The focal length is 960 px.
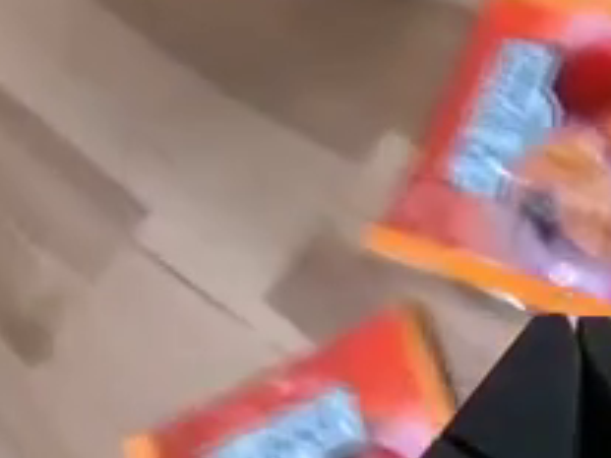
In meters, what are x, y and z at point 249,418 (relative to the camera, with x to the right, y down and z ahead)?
(-0.010, 0.036, 0.189)

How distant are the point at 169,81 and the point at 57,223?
0.04m

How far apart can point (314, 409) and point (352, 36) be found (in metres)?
0.09

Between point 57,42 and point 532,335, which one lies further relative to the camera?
point 57,42

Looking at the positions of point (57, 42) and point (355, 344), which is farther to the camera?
point (57, 42)

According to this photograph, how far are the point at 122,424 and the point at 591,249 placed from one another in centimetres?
10.4

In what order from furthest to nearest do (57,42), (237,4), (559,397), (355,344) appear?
(57,42)
(237,4)
(355,344)
(559,397)

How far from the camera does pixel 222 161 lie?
0.734 feet

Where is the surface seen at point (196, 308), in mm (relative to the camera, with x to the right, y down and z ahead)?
(-22, 17, 211)

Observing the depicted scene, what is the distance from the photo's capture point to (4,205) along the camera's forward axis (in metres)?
0.26

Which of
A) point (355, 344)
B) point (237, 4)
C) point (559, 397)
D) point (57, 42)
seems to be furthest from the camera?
point (57, 42)

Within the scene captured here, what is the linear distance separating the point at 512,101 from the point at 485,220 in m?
0.03

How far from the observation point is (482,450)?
2.78 inches

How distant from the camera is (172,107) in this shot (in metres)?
0.24

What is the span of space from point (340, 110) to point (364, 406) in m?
0.07

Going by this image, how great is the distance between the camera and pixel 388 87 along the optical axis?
0.682 feet

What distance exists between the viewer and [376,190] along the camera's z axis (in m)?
0.20

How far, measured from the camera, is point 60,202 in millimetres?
246

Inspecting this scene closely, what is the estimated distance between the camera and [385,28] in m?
0.21

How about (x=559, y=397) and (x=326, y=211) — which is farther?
(x=326, y=211)

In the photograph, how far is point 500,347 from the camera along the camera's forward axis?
0.17 metres

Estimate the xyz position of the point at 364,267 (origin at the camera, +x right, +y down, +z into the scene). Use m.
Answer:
(0.013, 0.008, 0.193)
